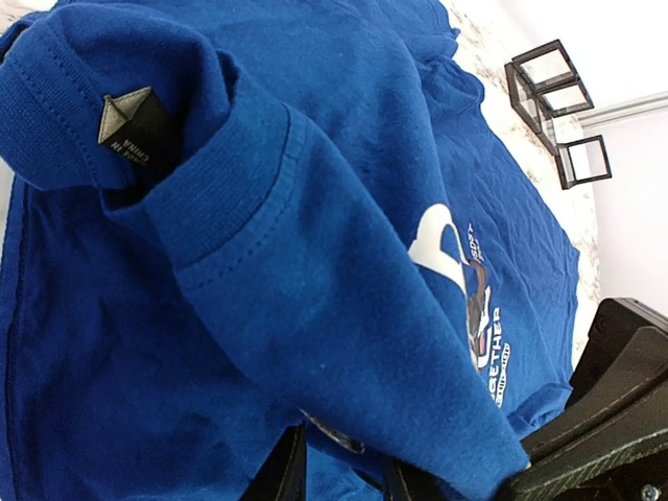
**which one closer to camera, the spot at pixel (159, 292) or the spot at pixel (577, 316)?**
the spot at pixel (159, 292)

**which one closer to camera, the spot at pixel (520, 247) or the spot at pixel (112, 413)?**
the spot at pixel (112, 413)

**which one closer to camera, the spot at pixel (497, 145) or the spot at pixel (486, 290)?**
the spot at pixel (486, 290)

**Give the 3D distance separating the spot at pixel (159, 292) and the spot at pixel (112, 413). No need to be exact.**
47 mm

**How far back from the lens is the spot at pixel (166, 456)? No need to be exact.**
103 mm

**Please give distance of the spot at pixel (577, 316) from the spot at pixel (520, 247). No need to be exact.**
257 mm

